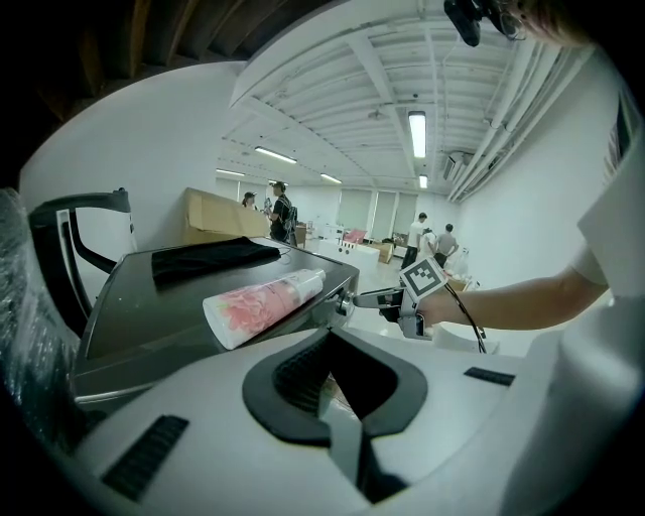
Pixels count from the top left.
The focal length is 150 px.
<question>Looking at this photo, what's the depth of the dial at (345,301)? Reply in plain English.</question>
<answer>0.37 meters or so.</answer>
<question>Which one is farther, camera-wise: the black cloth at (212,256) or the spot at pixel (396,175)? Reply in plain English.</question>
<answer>Probably the spot at pixel (396,175).</answer>
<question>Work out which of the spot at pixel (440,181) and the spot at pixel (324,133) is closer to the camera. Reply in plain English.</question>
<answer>That would be the spot at pixel (324,133).</answer>
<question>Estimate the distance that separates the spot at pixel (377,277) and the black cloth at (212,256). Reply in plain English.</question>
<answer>Around 3.55 meters, point to point.</answer>
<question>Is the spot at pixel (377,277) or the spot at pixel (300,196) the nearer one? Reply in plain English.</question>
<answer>Looks like the spot at pixel (377,277).</answer>
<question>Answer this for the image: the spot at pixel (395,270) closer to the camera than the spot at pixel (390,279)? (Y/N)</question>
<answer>N</answer>
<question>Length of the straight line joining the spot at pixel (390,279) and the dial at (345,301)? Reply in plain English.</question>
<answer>Close to 3.51 meters.</answer>
